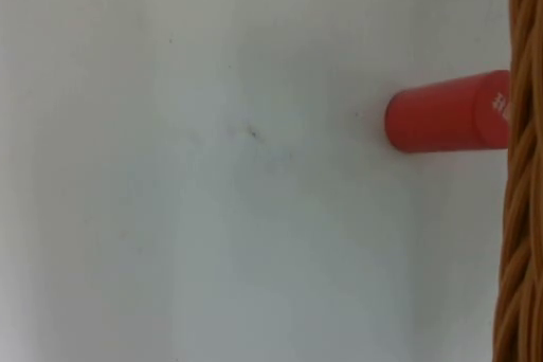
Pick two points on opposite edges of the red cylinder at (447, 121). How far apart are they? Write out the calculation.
True size ≈ 2.7 cm
Edges: (445, 81), (449, 150)
Size in the image = √((449 - 445)² + (150 - 81)²) = 69 px
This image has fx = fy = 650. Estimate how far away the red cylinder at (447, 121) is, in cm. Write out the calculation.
Distance from the camera = focal length × true size / size in the image = 650 × 2.7 / 69 = 25.4 cm
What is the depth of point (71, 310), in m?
0.23
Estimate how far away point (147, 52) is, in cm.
24.0
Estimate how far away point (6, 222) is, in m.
0.22
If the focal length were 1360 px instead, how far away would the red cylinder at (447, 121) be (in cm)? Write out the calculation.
Distance from the camera = focal length × true size / size in the image = 1360 × 2.7 / 69 = 53.2 cm
